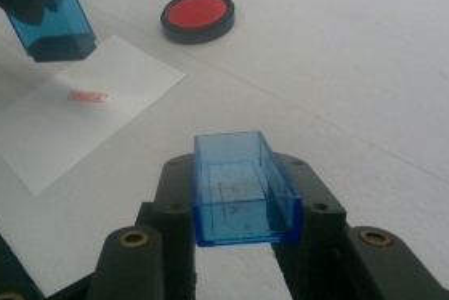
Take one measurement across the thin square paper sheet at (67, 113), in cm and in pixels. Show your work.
Physical size: about 14.6 cm
Edge pixels: (7, 162), (143, 53)
Size in pixels = sqrt((143 - 7)^2 + (162 - 53)^2) = 174 px
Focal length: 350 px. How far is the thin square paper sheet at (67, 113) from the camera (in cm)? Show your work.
Distance = focal length * physical size / size in pixels = 350 * 14.6 / 174 = 29.4 cm
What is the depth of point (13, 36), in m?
0.368
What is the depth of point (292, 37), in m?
0.296
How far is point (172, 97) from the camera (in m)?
0.275
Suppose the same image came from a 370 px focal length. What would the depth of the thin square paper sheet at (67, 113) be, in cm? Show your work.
Distance = focal length * physical size / size in pixels = 370 * 14.6 / 174 = 31.0 cm
